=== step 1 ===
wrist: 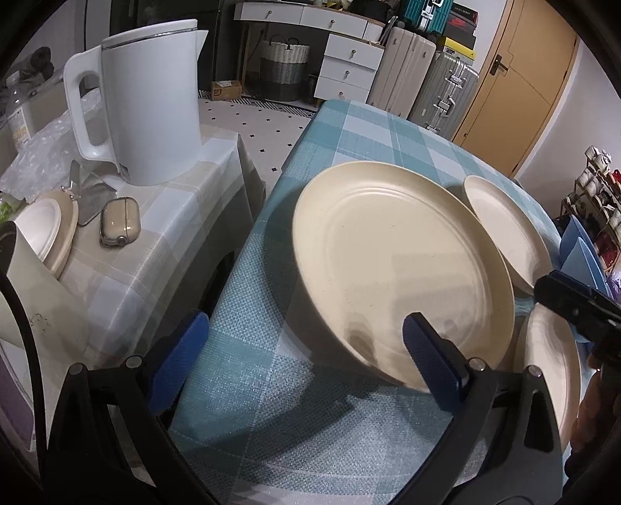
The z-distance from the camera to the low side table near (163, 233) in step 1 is 281 mm.
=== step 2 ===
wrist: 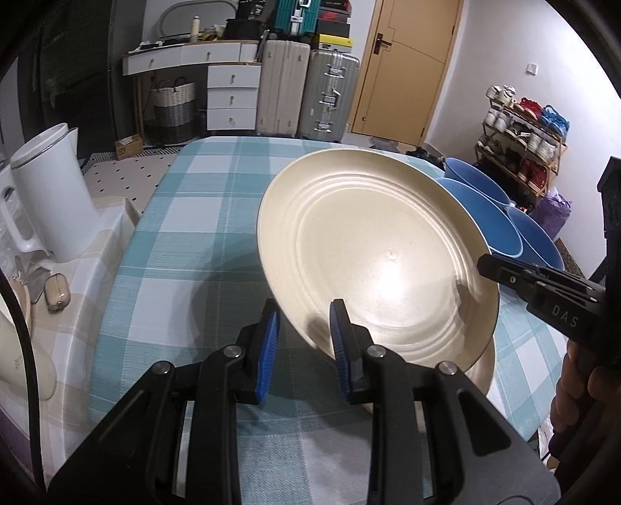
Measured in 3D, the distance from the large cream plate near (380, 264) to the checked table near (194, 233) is 254 mm.
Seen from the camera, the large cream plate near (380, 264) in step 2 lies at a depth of 175 mm.
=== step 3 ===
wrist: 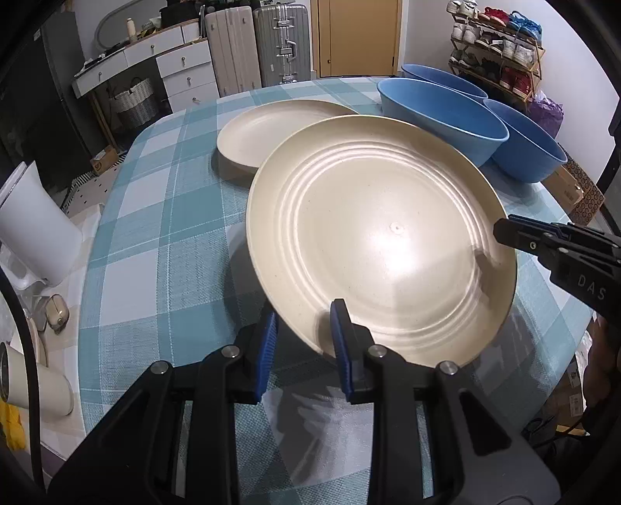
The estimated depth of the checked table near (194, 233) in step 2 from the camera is 311 mm.
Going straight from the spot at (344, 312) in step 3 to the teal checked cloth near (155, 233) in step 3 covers 247 mm.
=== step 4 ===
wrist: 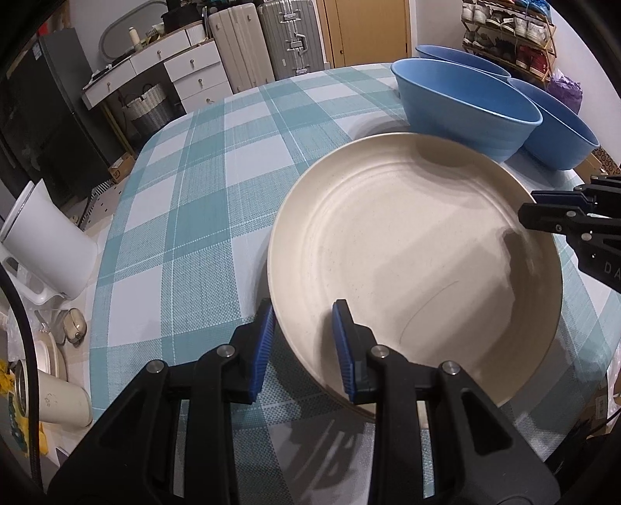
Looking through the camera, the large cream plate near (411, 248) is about 170 mm away.
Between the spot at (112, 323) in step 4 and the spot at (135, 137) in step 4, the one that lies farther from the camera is the spot at (135, 137) in step 4.
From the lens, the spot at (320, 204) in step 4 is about 186 mm away.
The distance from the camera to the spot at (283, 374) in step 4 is 147 mm.
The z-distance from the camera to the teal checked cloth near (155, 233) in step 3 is 248 mm.
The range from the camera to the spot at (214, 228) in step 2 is 325 mm.
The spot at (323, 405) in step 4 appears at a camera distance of 130 mm.
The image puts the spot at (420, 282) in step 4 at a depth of 156 mm.
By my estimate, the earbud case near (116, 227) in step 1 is 232 mm from the camera.
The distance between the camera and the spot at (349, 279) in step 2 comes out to 164 mm.
